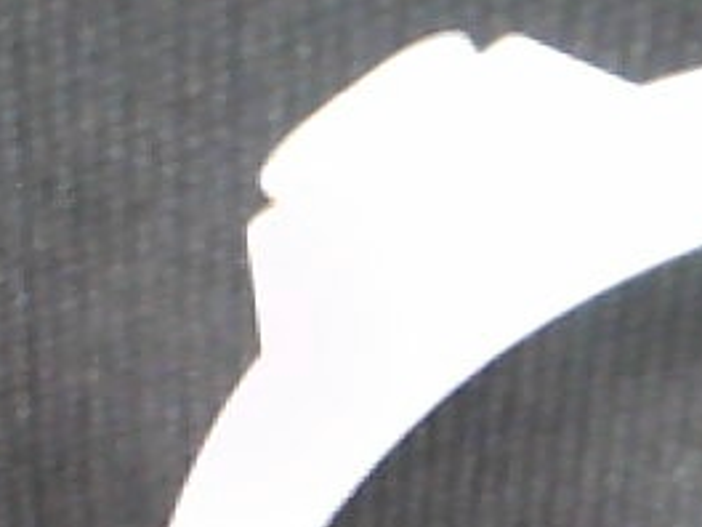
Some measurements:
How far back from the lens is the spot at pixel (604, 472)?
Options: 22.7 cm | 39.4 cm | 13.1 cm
13.1 cm
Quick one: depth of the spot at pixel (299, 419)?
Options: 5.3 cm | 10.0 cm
10.0 cm
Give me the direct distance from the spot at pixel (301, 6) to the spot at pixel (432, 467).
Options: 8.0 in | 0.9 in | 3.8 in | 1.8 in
1.8 in
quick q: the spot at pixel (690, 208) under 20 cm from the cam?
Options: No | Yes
Yes
